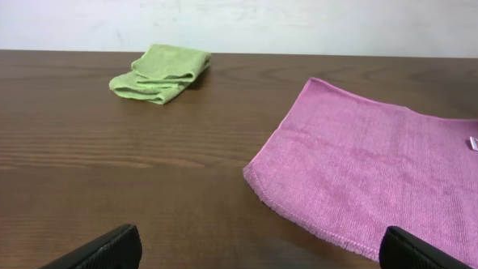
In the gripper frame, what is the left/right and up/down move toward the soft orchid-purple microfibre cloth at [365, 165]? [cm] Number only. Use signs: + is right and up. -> (+13.8, -10.0)
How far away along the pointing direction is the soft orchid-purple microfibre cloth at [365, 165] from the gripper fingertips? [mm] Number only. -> 223
